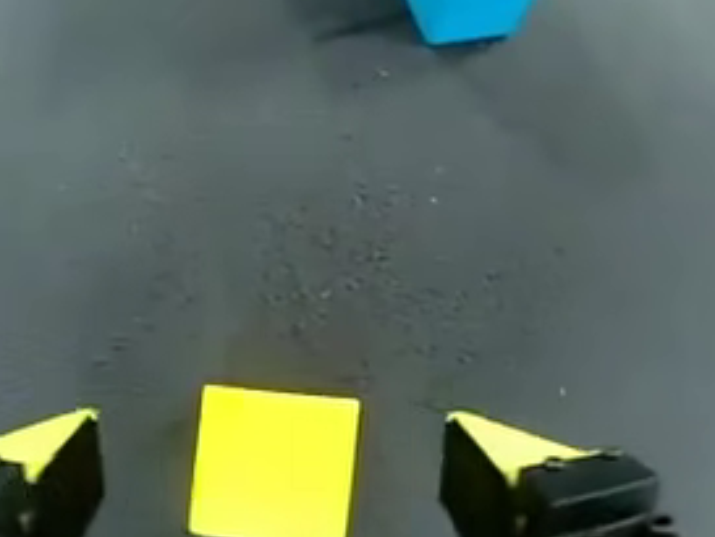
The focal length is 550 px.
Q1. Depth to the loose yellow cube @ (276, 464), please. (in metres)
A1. Approx. 0.100 m.

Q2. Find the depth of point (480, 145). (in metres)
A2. Approx. 0.153 m.

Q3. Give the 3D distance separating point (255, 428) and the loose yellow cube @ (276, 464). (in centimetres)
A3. Approx. 0.8 cm.

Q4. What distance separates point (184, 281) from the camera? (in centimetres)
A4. Approx. 13.4 cm.

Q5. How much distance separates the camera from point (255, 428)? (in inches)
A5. Approx. 4.0 in.

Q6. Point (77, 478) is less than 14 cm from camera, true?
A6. Yes.

